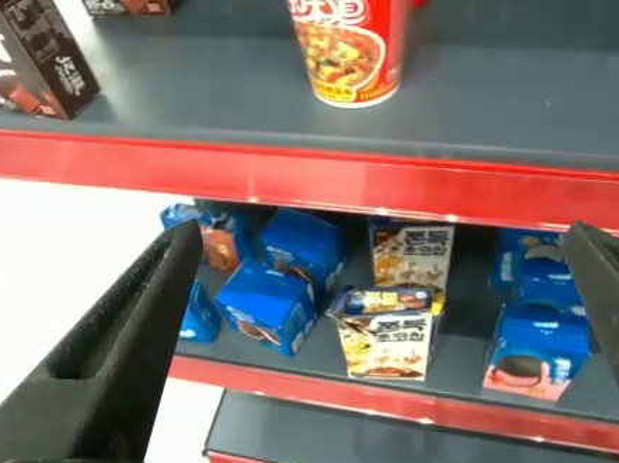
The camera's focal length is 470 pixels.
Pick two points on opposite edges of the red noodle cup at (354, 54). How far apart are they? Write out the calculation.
Actual size ≈ 6.5 cm
Endpoints: (304, 54), (402, 54)
Apparent size = 402 − 304 = 98 px
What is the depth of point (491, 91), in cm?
33.1
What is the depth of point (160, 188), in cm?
35.7
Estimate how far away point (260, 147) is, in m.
0.320
